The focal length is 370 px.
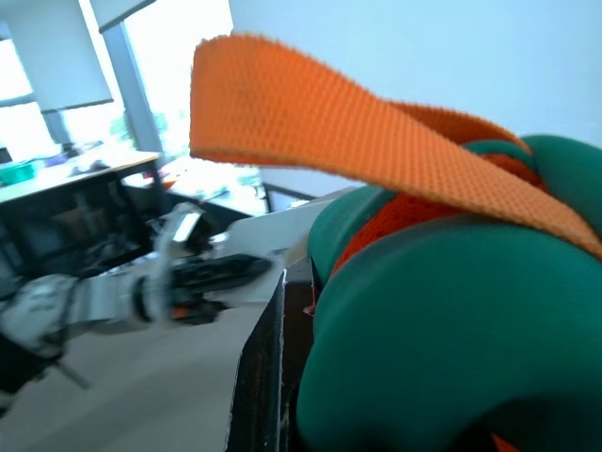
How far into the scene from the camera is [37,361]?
1.138ft

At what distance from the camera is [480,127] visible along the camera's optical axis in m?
0.07

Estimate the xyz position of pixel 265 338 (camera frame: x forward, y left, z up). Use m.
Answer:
(0.066, 0.005, -0.020)

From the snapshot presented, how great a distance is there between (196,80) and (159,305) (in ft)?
1.07

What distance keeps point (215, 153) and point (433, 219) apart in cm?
3.3

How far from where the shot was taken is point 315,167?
0.152ft

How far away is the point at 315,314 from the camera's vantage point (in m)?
0.06

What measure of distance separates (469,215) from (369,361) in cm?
2.6

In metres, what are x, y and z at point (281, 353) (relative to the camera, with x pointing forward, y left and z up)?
(0.063, 0.002, -0.022)

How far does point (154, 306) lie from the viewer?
346 mm

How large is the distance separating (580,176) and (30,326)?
420mm

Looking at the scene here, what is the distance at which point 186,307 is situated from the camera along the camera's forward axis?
1.143ft

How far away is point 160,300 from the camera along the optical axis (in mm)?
345

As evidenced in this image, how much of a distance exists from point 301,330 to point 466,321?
1.09 inches

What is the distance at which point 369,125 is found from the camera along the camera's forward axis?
0.05 metres

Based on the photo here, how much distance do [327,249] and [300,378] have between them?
26 mm

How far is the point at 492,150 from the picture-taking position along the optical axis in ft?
0.20

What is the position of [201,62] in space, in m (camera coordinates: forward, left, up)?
(0.056, 0.014, 0.025)
